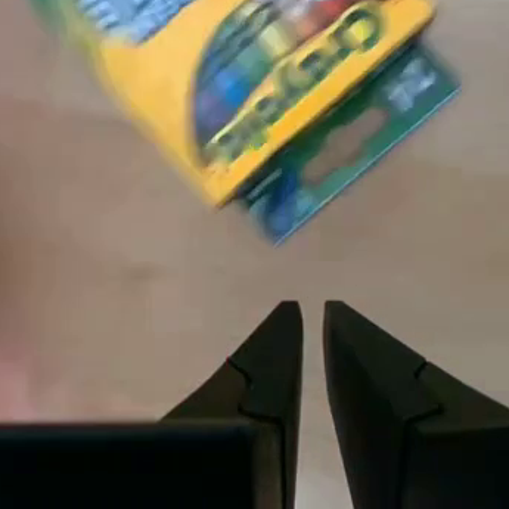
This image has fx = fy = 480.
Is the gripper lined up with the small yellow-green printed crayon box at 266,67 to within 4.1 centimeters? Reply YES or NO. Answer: NO
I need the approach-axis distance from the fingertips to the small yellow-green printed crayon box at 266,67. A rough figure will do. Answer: approx. 3 centimeters
